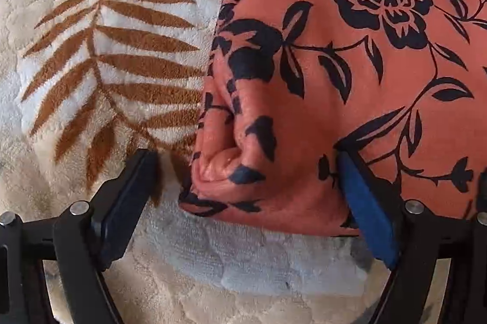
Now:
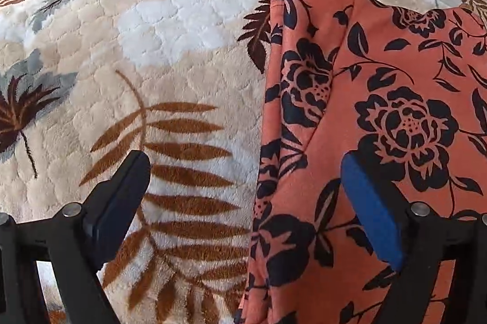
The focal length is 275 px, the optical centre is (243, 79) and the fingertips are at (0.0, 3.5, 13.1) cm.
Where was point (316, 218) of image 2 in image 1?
[284, 27]
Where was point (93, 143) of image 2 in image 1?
out of view
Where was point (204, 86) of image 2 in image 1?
out of view
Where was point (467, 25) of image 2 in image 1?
out of view
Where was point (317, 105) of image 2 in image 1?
out of view
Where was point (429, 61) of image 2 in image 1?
out of view
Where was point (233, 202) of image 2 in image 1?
[192, 43]
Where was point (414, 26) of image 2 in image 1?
out of view
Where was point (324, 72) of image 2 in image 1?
out of view
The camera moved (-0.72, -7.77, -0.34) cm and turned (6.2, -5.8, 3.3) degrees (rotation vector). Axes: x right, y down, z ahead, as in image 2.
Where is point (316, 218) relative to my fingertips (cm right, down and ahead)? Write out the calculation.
Same point in image 1: (284, 27)
Lens distortion: too large to triangulate
Estimated depth: about 11.0 cm
Right of the camera: about 3.3 cm
Down from the camera: about 6.3 cm
Offset = (right, down, depth) - fingertips = (3.3, 6.3, 11.0) - (0.0, 3.5, 13.1) = (3.3, 2.8, -2.1) cm
Would closing now pinch that exact spot? no
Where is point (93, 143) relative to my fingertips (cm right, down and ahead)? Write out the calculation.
Same point in image 1: out of view, so can't triangulate
Estimated depth: about 16.3 cm
Right of the camera: about -10.2 cm
Down from the camera: about 4.4 cm
Offset = (right, down, depth) - fingertips = (-10.2, 4.4, 16.3) - (0.0, 3.5, 13.1) = (-10.2, 0.9, 3.2) cm
Would closing now pinch that exact spot? no
